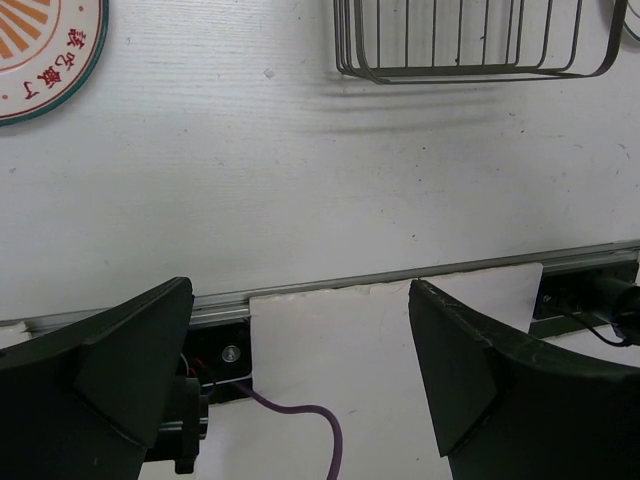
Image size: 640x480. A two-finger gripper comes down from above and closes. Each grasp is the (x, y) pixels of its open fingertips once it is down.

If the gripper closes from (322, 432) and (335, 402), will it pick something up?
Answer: Yes

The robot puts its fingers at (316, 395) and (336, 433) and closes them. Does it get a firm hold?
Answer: Yes

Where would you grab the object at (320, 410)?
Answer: [[296, 401], [343, 429]]

